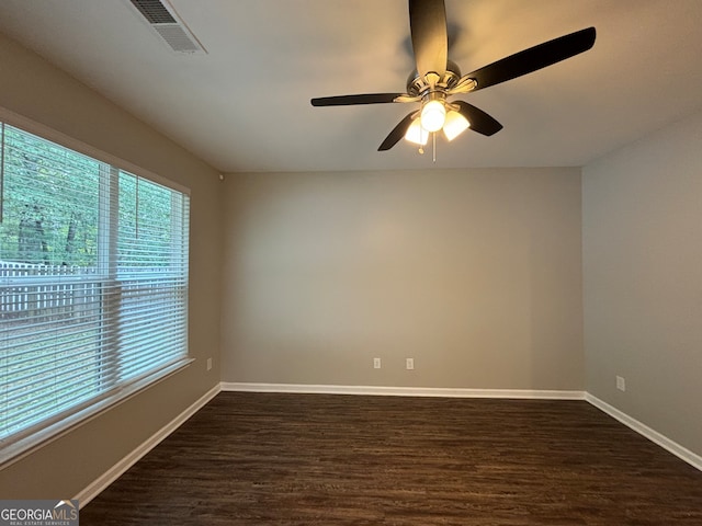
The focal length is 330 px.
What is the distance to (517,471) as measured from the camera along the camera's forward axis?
232 centimetres

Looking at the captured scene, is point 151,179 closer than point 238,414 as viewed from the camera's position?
Yes

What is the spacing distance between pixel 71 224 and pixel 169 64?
1.08 metres

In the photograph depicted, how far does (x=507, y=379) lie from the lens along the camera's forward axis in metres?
3.65

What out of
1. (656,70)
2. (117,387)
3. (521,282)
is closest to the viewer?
(656,70)

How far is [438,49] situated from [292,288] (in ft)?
9.69

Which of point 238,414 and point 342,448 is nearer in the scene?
point 342,448

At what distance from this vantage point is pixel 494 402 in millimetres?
3514

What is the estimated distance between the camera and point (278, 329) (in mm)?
3863

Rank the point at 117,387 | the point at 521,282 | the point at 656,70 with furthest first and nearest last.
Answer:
the point at 521,282, the point at 117,387, the point at 656,70

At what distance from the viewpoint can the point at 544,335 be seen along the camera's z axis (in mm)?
3627

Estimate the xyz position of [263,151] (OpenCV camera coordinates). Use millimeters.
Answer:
(-828, -1057, 3166)

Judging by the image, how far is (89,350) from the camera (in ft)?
6.79

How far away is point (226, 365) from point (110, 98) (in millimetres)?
2845

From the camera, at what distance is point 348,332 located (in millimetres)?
3805

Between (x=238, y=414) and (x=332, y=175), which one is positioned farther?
(x=332, y=175)

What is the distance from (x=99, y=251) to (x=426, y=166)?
9.89 ft

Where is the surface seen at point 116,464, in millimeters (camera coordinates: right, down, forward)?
(-1567, 1347, 2230)

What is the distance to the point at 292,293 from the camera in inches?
152

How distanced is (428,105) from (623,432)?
3.24 m

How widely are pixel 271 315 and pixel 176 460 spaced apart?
5.59 feet

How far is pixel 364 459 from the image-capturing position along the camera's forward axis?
2.45 m

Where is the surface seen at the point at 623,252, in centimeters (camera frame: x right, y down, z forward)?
(248, -9, 304)
